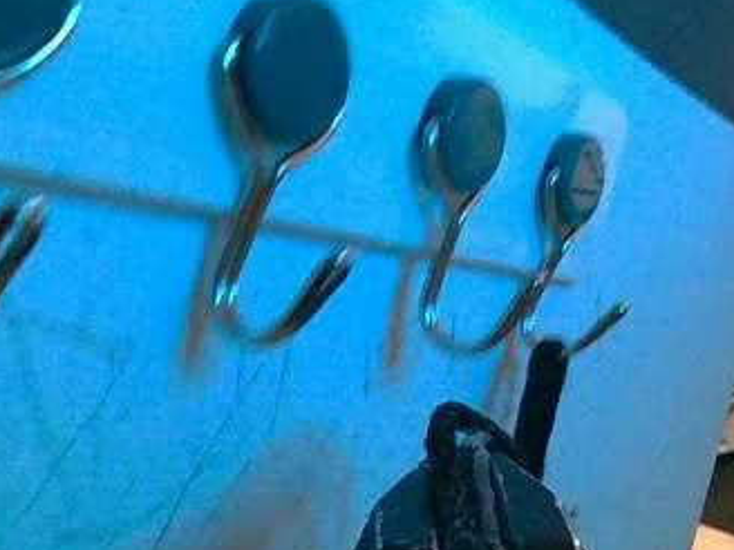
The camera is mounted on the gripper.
Between the surface at x=390, y=72 and the surface at x=701, y=195, how far is it? Give it in cm. roughly 16.0 cm
depth from camera for the surface at x=121, y=305
Give it in cm. roughly 10.4 cm
Between the surface at x=325, y=202 and the surface at x=12, y=454, what's the distance? Give it in cm. roughly 5.4 cm
What's the depth of the surface at x=325, y=202 in this frame? Give it in cm. roughly 12.8 cm
how far away is the surface at x=692, y=423 from the camera in this shot
Give it in cm. roughly 30.0 cm
Ranking the surface at x=390, y=72 and the surface at x=701, y=195 by distance from the camera, which comes out farther? the surface at x=701, y=195
Which is nearer in depth, the surface at x=12, y=454 or the surface at x=580, y=309? the surface at x=12, y=454
